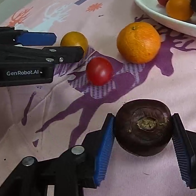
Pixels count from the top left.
**Question:** How far from the camera would you say the small yellow-orange fruit seen at [74, 42] is? No need to be exact.
**Answer:** About 201 millimeters.

**Question:** Which is at less depth: point [36, 128] or point [187, 149]?
**Answer:** Point [187, 149].

**Question:** What is the depth value of the dark purple round fruit seen at [144, 127]? No need to be exact.
**Answer:** About 108 millimeters.

**Question:** What's the length of the vector from the red round fruit seen at [99, 71] to the small yellow-orange fruit seen at [74, 42]? No need to be exact.
**Answer:** About 59 millimeters.

**Question:** What's the range from the camera to the red round fruit seen at [99, 71]? No need to be exact.
**Answer:** About 171 millimeters.

**Question:** What is the depth value of point [9, 11]? No need to be exact.
**Answer:** About 1042 millimeters.

**Question:** Checking: how far is point [79, 107] from the dark purple round fruit seen at [144, 127]? No need to be exact.
**Answer:** About 86 millimeters.

**Question:** Estimate how far point [187, 149] lies from point [36, 128] in the physical scene. No need to be exact.
**Answer:** About 155 millimeters.

